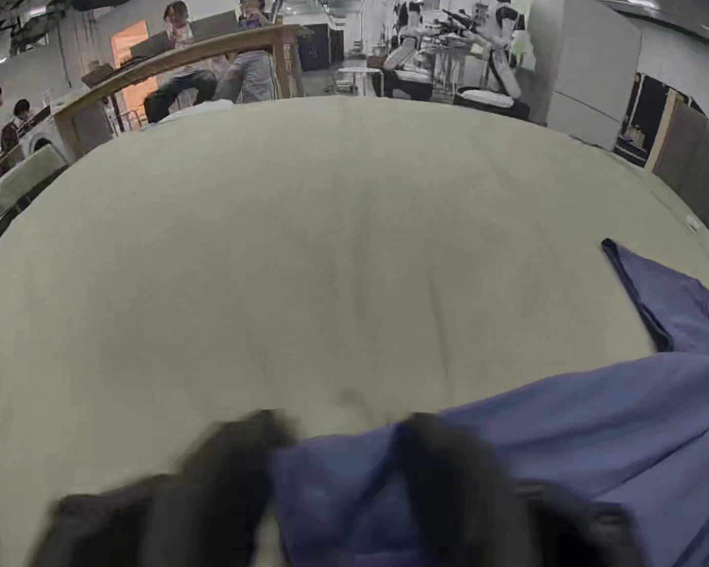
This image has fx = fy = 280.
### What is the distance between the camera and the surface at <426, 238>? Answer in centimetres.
19.1 centimetres

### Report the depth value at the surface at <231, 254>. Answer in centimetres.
17.8 centimetres

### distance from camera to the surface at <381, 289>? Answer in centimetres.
16.0 centimetres

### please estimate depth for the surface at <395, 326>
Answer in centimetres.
14.5 centimetres

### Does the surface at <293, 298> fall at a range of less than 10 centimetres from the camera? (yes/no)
No

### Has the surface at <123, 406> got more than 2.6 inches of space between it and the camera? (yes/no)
Yes

